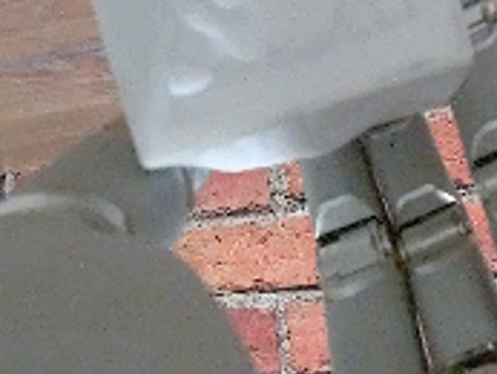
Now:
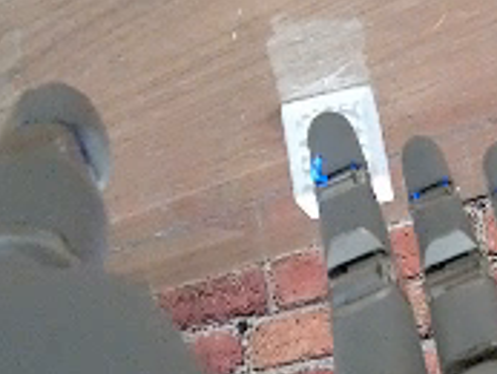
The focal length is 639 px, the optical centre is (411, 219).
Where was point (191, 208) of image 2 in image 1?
out of view
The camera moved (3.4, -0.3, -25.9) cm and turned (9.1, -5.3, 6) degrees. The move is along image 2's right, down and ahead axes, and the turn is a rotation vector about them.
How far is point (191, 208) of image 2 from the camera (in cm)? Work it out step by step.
Same point in image 1: out of view, so can't triangulate
Depth ≈ 53.9 cm
